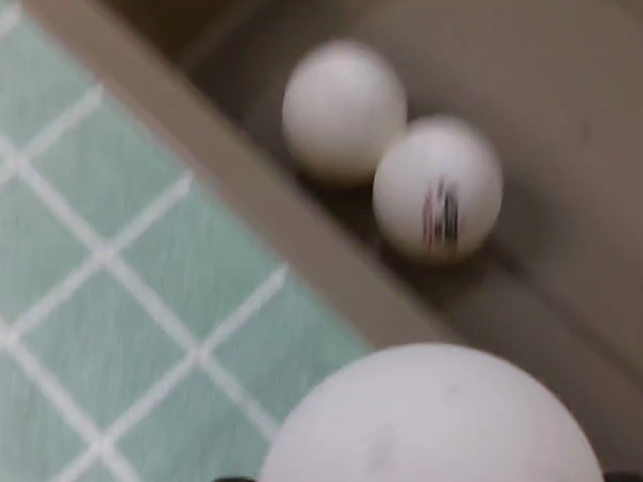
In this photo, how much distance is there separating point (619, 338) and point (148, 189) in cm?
15.4

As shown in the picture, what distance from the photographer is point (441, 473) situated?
96mm

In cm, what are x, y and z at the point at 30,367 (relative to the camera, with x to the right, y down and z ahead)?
(-8.7, 3.8, 29.5)

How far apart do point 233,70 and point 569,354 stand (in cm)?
14.1

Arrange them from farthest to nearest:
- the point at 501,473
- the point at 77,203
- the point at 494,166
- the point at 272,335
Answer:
the point at 77,203, the point at 272,335, the point at 494,166, the point at 501,473

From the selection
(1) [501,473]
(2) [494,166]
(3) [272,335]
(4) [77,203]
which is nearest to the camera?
(1) [501,473]

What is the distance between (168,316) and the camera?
296mm

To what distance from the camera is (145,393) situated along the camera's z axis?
0.945 feet

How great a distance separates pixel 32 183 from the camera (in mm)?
317

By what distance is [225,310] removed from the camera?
29.5cm

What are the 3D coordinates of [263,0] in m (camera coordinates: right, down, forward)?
(-0.019, -0.080, 0.326)

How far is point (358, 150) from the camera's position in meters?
0.277

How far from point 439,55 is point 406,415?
22.6 centimetres

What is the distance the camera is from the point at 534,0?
31.6 centimetres

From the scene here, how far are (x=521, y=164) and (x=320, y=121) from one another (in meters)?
0.066

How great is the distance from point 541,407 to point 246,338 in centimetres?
19.4

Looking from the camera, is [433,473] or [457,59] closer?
[433,473]

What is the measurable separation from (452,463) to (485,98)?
0.223 m

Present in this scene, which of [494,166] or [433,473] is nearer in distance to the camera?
[433,473]

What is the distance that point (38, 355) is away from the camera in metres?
0.296

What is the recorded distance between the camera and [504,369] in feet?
0.355

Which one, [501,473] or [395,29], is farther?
[395,29]

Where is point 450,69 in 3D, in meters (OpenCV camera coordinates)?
(0.042, -0.055, 0.310)
